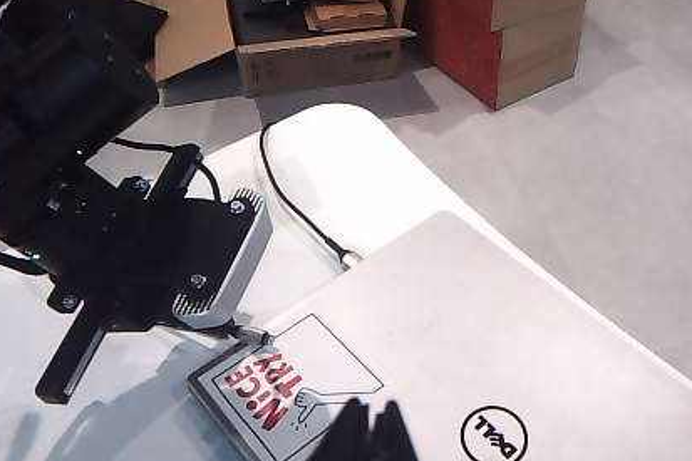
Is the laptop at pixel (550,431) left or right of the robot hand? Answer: Easy: right.
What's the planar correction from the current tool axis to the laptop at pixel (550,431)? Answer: It's 2.6 in right and 12.1 in down in the gripper's frame.
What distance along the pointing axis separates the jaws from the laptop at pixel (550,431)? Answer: Roughly 9.3 in ahead of the tips.
